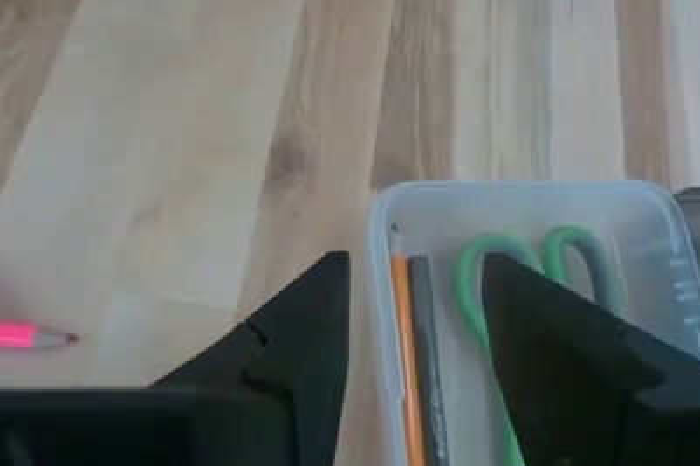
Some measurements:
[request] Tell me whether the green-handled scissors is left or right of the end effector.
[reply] right
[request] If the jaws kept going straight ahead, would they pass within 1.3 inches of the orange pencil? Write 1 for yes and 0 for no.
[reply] 0
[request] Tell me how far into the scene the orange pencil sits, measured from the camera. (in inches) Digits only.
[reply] 8.8
